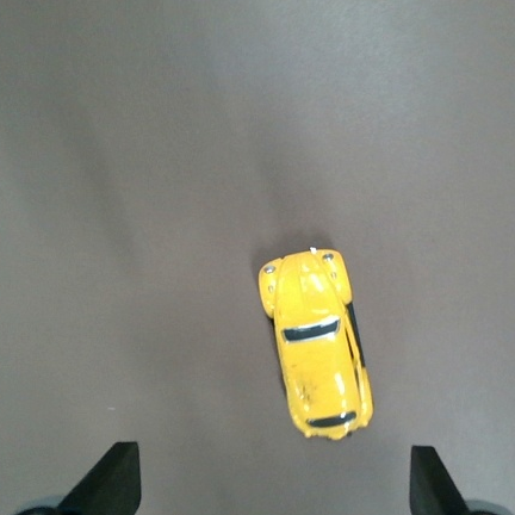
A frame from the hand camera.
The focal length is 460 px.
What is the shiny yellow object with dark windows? A toy car
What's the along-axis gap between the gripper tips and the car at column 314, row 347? 6.8 centimeters
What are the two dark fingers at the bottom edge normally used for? They are used for gripping and picking up objects.
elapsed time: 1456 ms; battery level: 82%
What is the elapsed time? 1456 ms
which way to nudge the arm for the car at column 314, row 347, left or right Right
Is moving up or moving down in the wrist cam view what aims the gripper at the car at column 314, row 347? Up
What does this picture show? A small yellow toy car sits on a plain grey-brown surface, with two dark gripper fingers at the bottom corners.
